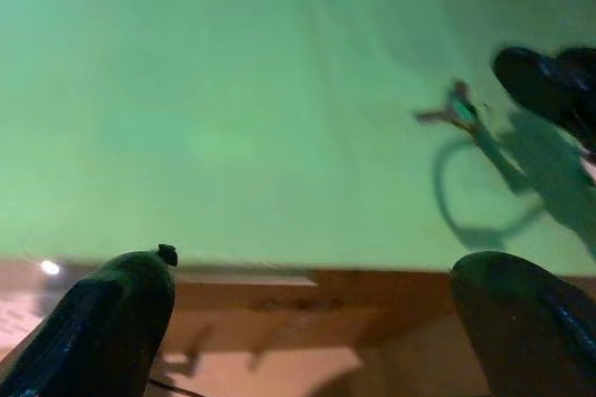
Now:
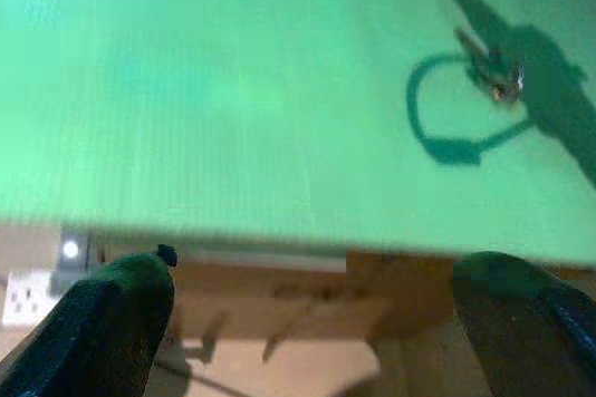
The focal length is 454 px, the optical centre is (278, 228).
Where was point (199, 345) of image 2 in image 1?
[182, 359]
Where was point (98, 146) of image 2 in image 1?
[98, 183]
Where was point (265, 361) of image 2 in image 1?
[248, 372]
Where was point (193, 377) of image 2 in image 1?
[176, 390]
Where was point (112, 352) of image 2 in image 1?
on the gripper
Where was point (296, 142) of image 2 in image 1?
[263, 173]
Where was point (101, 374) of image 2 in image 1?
on the gripper
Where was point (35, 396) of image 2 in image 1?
on the gripper
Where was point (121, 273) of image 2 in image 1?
on the gripper
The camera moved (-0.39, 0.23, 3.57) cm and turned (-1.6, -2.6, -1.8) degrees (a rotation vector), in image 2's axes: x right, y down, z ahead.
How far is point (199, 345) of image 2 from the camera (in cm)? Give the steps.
Same point in image 1: (182, 359)
Lens distortion: small
Without the rotation = (182, 359) rotated by (1.6, 2.6, 1.8) degrees = (200, 342)
Shift in y = 342 - 345 = -3 px, too small to triangulate
Estimated depth: about 72.2 cm
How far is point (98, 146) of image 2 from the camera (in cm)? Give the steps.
Same point in image 1: (98, 183)
Lens distortion: small
Without the rotation = (98, 183) rotated by (1.6, 2.6, 1.8) degrees = (123, 166)
Shift in x = 123 - 98 = 25 px
Pixels from centre = 123 - 278 = -155 px
Depth = (focal length * move right - pixels from centre * move ahead) / shift = (454 * (-0.39) - (-155) * 3.57) / 25 = (-177.06 - (-553.35)) / 25 = 376.29 / 25 = 15.1 cm
